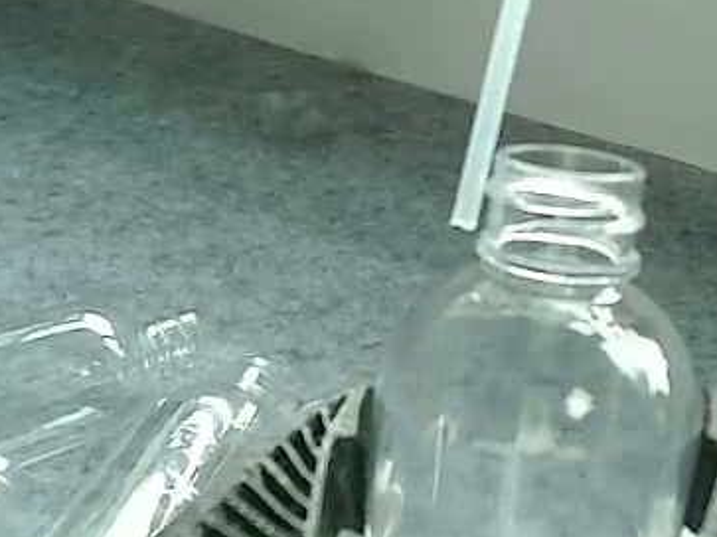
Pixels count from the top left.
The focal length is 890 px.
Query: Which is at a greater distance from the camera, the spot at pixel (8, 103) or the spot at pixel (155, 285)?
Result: the spot at pixel (8, 103)
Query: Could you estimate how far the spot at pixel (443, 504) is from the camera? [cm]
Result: 11.2 cm
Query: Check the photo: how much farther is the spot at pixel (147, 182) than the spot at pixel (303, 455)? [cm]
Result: 28.8 cm
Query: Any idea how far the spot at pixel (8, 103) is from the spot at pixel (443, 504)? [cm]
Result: 39.8 cm
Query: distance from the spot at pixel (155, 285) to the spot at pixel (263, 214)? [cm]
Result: 6.2 cm
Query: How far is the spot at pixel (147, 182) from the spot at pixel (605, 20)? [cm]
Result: 23.3 cm
